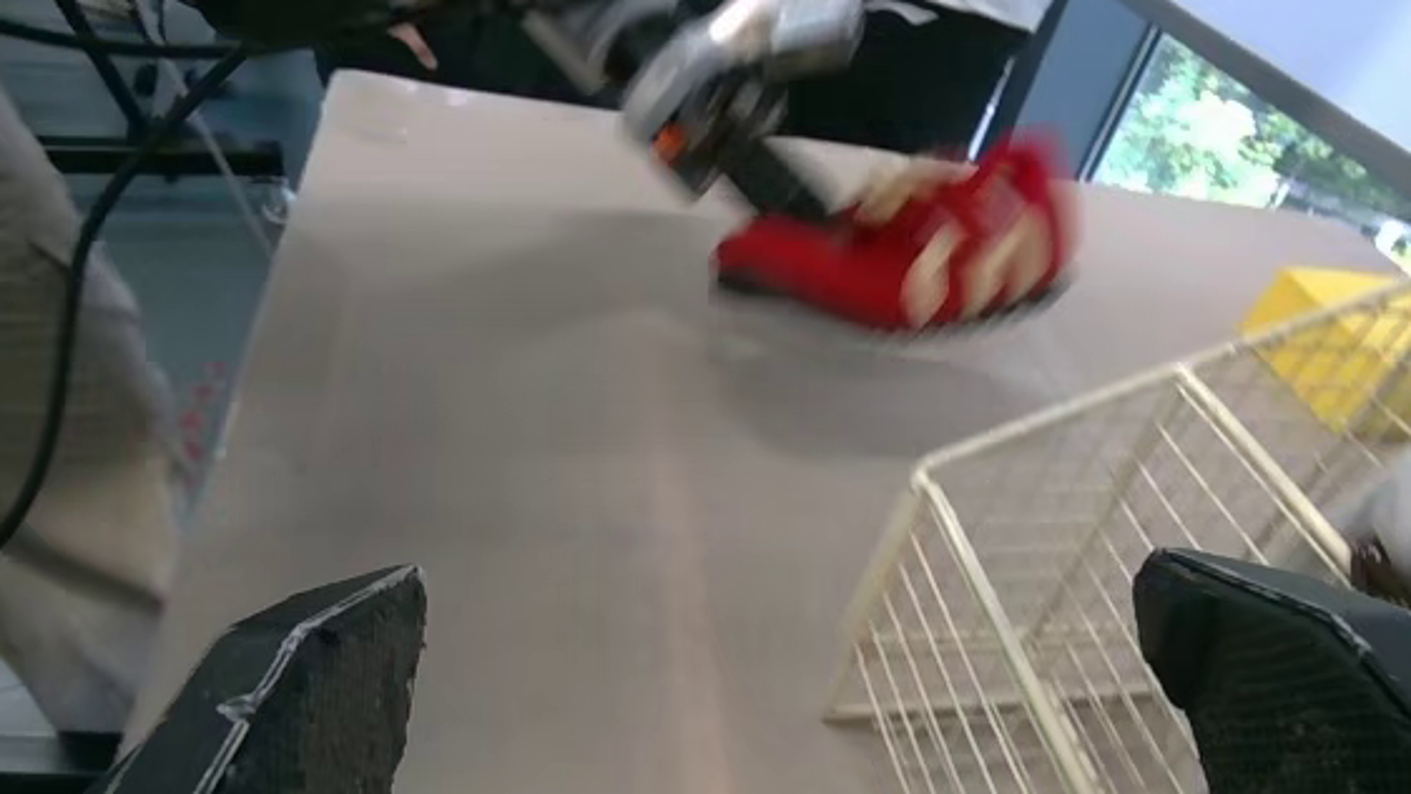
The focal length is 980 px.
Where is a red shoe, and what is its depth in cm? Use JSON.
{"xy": [945, 244], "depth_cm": 40.4}
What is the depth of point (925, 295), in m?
0.406
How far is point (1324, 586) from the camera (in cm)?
8.0
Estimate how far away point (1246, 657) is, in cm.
8.3
